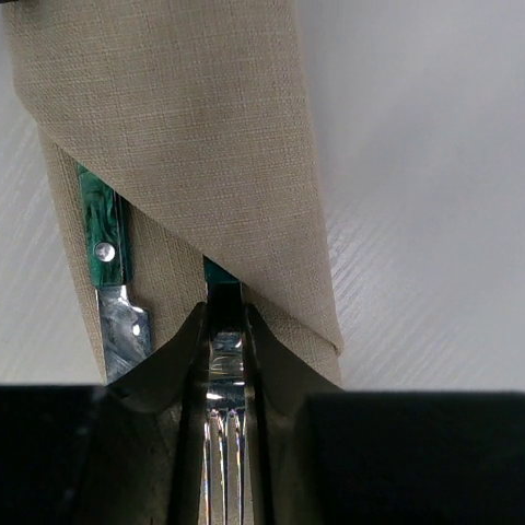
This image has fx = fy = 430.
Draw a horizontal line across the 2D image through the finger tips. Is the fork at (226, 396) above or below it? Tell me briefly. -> In the 2D image, the fork at (226, 396) is below the finger tips.
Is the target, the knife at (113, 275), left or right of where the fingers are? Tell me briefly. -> Looks like left.
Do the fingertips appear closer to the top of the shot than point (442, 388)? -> Yes.
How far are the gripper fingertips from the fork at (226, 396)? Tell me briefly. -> Roughly 1 inch.
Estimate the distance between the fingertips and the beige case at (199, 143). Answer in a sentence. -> Distance is 2 inches.
